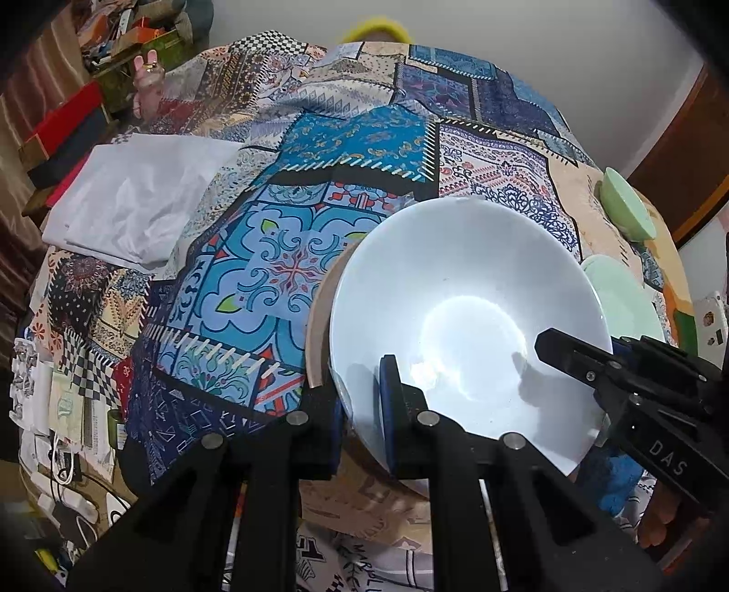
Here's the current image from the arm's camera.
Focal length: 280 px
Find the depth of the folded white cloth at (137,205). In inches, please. 14.0
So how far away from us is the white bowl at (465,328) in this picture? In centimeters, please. 15.2
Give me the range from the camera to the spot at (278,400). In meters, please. 0.149
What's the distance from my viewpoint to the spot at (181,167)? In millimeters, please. 375
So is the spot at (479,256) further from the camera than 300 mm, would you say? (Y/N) N
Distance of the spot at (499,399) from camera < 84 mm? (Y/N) N
